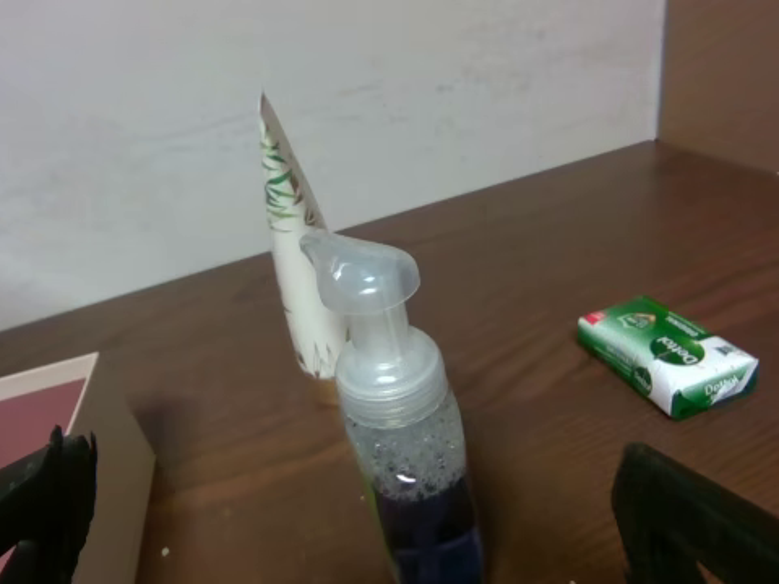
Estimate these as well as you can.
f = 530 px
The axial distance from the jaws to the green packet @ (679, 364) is 0.184 meters.
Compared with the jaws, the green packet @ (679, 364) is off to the right.
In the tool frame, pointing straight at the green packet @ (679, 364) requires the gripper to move down.
